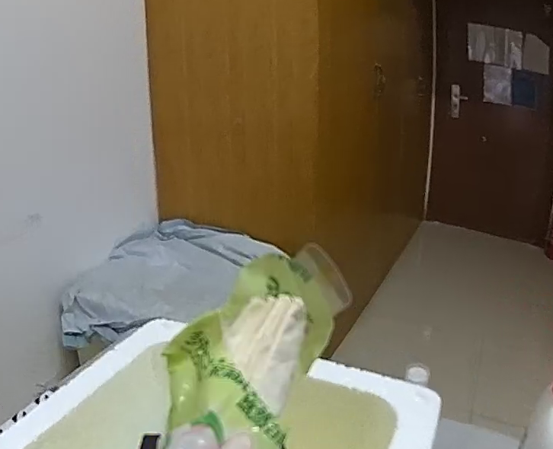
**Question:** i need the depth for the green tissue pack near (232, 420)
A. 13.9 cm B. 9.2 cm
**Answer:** B. 9.2 cm

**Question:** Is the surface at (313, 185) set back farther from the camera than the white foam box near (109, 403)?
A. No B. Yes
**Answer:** B. Yes

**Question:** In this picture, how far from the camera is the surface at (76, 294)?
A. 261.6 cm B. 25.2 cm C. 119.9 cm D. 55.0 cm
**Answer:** C. 119.9 cm

